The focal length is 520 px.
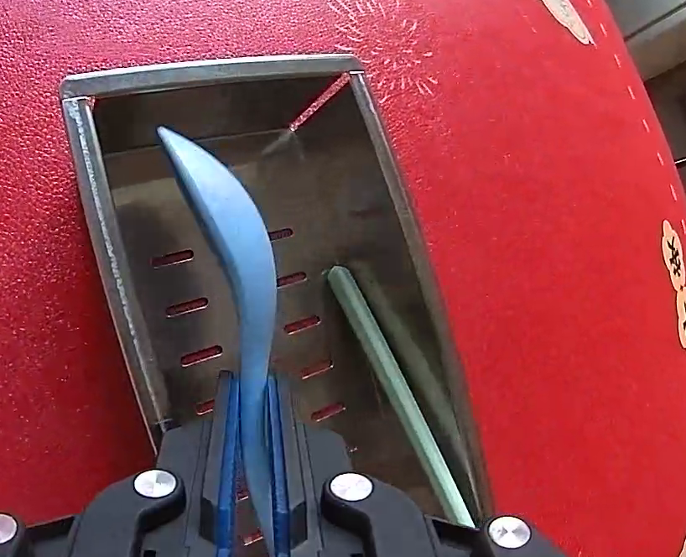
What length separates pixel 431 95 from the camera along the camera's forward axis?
0.237m

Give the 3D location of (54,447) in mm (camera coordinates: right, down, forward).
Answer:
(-81, 51, 127)

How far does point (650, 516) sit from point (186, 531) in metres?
0.374

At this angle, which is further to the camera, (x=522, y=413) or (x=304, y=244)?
(x=522, y=413)

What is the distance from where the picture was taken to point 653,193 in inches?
14.70

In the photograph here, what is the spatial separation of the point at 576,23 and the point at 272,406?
1.345 feet

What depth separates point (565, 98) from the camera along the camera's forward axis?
31.5 centimetres

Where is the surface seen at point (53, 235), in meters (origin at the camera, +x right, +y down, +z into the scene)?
(-0.086, -0.013, 0.137)

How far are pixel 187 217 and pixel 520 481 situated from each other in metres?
0.193

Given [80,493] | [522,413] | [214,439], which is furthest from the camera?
[522,413]

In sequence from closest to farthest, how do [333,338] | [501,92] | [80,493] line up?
1. [80,493]
2. [333,338]
3. [501,92]

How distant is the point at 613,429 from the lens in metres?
0.281

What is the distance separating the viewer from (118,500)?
7.1cm

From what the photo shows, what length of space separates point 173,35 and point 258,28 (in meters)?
0.038

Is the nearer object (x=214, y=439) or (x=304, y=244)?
(x=214, y=439)

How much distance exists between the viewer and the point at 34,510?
0.120 metres

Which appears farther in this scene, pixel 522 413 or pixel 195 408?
pixel 522 413

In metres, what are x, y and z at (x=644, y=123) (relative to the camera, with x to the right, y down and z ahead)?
(0.281, -0.133, 0.398)

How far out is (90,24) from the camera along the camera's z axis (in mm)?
153

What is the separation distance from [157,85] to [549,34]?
31.6cm

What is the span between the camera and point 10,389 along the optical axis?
12.3 centimetres

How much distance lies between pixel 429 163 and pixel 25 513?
0.208 meters

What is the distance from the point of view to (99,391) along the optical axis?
13.8cm
